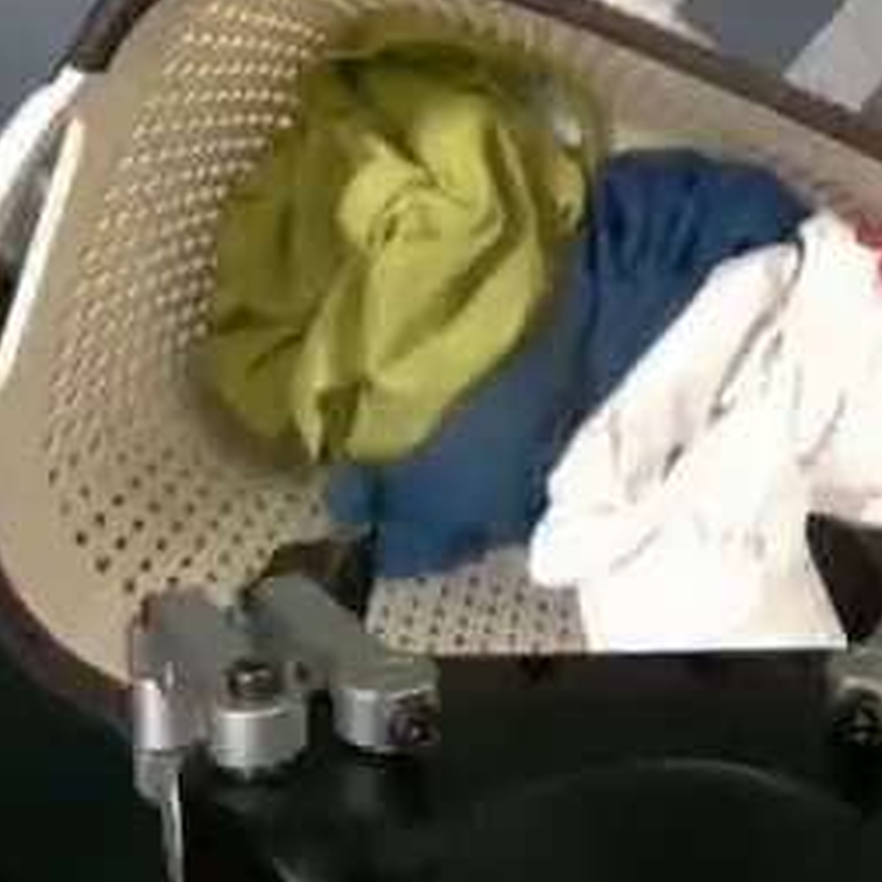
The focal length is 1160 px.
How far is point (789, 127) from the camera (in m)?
0.394
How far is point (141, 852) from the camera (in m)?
0.728
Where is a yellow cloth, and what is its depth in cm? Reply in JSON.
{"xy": [400, 215], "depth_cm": 48.7}
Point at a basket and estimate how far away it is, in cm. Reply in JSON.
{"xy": [113, 495], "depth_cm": 49.2}
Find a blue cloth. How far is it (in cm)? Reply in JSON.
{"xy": [680, 208], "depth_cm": 56.1}
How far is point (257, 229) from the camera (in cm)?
53.3
